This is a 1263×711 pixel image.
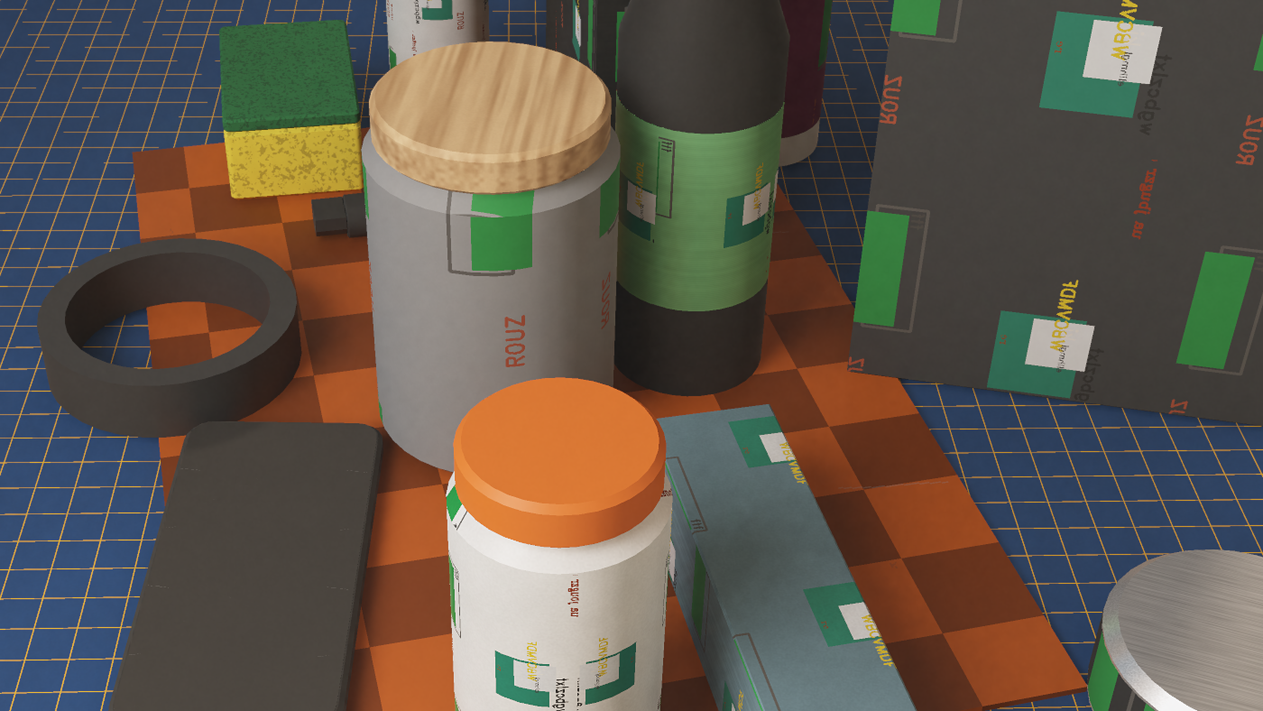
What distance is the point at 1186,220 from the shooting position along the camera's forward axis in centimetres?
64.5

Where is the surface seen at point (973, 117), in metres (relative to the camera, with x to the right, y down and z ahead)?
(0.120, -0.083, 0.636)

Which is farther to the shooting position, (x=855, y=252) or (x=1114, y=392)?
(x=855, y=252)

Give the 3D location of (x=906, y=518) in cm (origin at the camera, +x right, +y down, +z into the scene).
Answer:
(9.7, 5.8, 64.4)

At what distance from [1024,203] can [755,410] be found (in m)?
0.13

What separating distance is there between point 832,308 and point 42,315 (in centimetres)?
30.9

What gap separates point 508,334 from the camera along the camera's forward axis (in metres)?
0.61

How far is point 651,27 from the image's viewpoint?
0.62 metres

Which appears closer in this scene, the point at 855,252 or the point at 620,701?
the point at 620,701

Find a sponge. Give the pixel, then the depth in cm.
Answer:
(290,109), 78.1 cm

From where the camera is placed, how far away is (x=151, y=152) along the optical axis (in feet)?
2.71

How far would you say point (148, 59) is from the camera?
902 millimetres

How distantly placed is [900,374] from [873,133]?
194mm

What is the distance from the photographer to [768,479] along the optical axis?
1.955 ft

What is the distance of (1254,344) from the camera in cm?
67.0

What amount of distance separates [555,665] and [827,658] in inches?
3.53

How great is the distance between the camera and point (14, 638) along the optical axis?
0.59m
